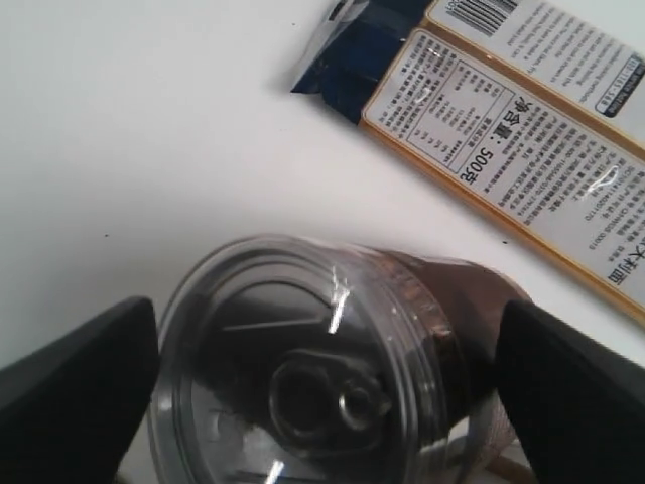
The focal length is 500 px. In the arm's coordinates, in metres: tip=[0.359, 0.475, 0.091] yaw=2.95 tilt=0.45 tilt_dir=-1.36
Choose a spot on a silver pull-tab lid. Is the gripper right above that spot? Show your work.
Silver pull-tab lid: pixel (303, 394)
Going straight down, the gripper lands at: (328, 361)
Offset right in the picture ≈ -0.002 m
Offset up in the picture ≈ -0.004 m
Picture right, in the arm's axes = (cos(yaw), sin(yaw)) = (cos(2.95), sin(2.95)) = (-0.982, 0.190)
Picture up, in the arm's axes = (-sin(yaw), cos(yaw)) = (-0.190, -0.982)
Move = offset right × picture right + offset up × picture up = -0.002 × (-0.982, 0.190) + (-0.004) × (-0.190, -0.982) = (0.003, 0.004) m
New position = tip + move = (0.359, 0.475) + (0.003, 0.004) = (0.362, 0.479) m
Length of the move = √(0.003² + 0.004²) = 0.005 m
Lined up (within 0.02 m)? 0.005 < 0.02, so yes
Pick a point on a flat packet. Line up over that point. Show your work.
Flat packet: pixel (504, 132)
Going straight down, the gripper lands at: (328, 361)
Offset right in the picture ≈ 0.058 m
Offset up in the picture ≈ 0.075 m
Picture right, in the arm's axes = (cos(yaw), sin(yaw)) = (cos(2.95), sin(2.95)) = (-0.982, 0.190)
Picture up, in the arm's axes = (-sin(yaw), cos(yaw)) = (-0.190, -0.982)
Move = offset right × picture right + offset up × picture up = 0.058 × (-0.982, 0.190) + 0.075 × (-0.190, -0.982) = (-0.071, -0.063) m
New position = tip + move = (0.359, 0.475) + (-0.071, -0.063) = (0.288, 0.412) m
Length of the move = √((-0.071)² + (-0.063)²) = 0.095 m
Already lined up (within 0.02 m)? 0.095 ≥ 0.02, so no
